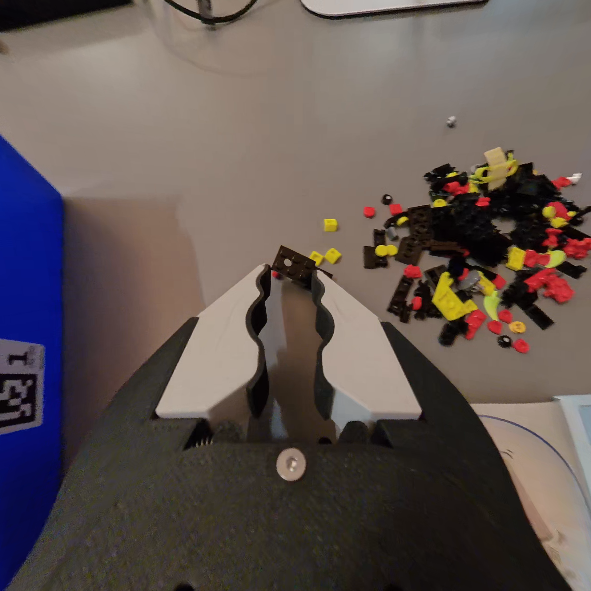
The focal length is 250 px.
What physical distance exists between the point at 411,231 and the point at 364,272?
0.046 meters

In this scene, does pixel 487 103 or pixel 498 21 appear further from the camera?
pixel 498 21

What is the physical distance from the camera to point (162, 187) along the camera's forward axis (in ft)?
0.604

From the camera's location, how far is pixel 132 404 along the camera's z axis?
0.065m

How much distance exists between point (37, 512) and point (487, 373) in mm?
244

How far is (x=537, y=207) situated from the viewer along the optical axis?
179 millimetres

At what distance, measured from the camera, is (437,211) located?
0.183 metres

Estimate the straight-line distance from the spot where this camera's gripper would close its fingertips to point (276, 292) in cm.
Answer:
2.2

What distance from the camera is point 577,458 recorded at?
0.138m

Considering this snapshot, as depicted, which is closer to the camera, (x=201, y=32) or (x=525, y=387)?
(x=525, y=387)

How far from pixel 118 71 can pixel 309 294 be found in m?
0.260

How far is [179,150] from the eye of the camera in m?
0.195

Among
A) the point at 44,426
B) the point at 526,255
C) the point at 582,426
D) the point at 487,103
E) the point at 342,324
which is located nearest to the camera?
the point at 342,324

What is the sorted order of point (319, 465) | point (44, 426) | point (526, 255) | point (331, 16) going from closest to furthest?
point (319, 465) → point (44, 426) → point (526, 255) → point (331, 16)

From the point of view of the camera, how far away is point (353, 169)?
0.653ft

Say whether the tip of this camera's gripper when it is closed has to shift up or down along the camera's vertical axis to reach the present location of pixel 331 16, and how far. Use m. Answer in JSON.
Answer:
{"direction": "up", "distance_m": 0.272}

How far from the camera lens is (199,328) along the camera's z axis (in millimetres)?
90

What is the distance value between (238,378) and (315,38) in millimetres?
328

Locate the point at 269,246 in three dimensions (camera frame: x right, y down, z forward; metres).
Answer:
(-0.018, -0.035, 0.175)

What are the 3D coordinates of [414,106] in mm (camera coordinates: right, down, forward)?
(107, -171, 224)

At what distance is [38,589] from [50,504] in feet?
0.401

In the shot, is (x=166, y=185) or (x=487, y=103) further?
(x=487, y=103)

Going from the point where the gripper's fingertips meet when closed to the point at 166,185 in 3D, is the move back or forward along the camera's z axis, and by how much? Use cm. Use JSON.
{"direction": "forward", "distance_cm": 3.2}

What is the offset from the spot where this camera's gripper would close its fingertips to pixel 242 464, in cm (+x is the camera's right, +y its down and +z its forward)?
(-1.1, 4.8, -10.3)

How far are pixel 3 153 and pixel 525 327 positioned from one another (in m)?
0.323

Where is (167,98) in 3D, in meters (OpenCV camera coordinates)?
(-0.109, -0.167, 0.210)

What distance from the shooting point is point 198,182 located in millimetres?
187
